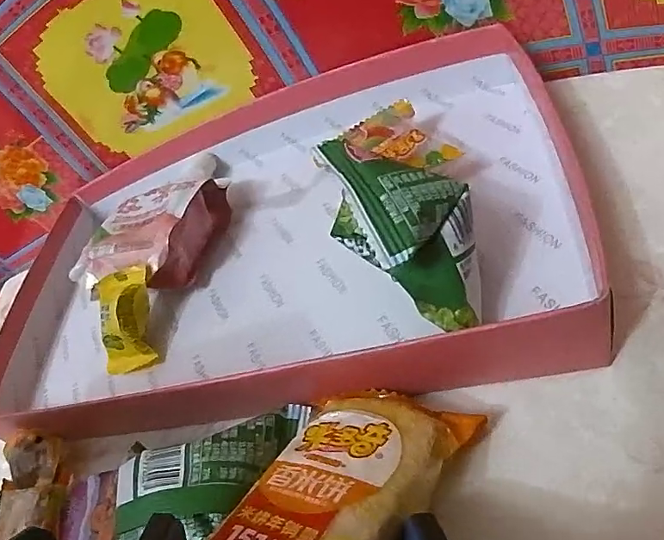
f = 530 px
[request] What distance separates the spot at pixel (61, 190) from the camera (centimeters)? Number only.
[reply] 33
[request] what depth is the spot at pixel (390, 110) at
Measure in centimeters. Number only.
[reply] 23
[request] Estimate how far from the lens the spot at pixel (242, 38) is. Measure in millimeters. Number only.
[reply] 253
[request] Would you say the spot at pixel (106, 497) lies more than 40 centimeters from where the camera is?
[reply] No
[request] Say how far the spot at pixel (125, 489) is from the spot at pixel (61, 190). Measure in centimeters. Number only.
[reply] 26
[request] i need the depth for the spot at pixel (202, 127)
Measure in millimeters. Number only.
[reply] 292
